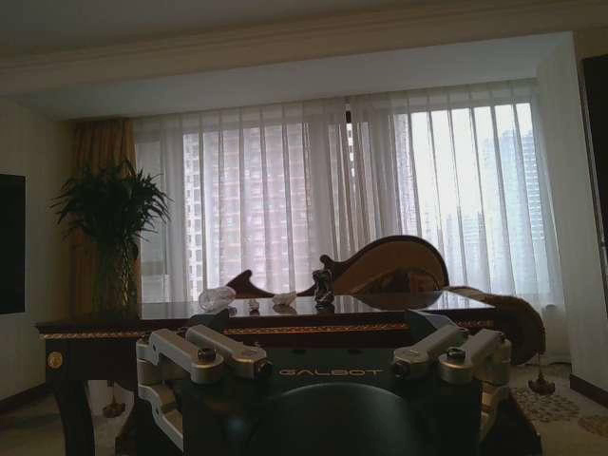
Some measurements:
Prompt: Need depth of the can at (324, 287) from the camera. Reply in plain English.
Response: Its depth is about 108cm.

Prompt: Tell me the distance between the can at (324, 287) and the spot at pixel (267, 115). Reply in plain English.
Response: About 253cm, straight-line.

Prompt: If I'm looking through this camera, how far away is the spot at pixel (267, 115)? Reply in plain English.
Response: About 329cm.

Prompt: Between the table at (285, 328) and the spot at pixel (149, 124), how much farther out is the latter? Reply in plain English.
Response: Approximately 250cm.

Prompt: Looking at this photo, is the spot at pixel (101, 121) farther from the camera than the spot at pixel (424, 57)? Reply YES or NO.
Response: YES

Prompt: camera to the spot at pixel (428, 74) distance pls
Reply in plain English.
Response: 272cm, roughly.

Prompt: Work out how far the table at (285, 328) is from the spot at pixel (428, 74). Reply in plain English.
Response: About 248cm.

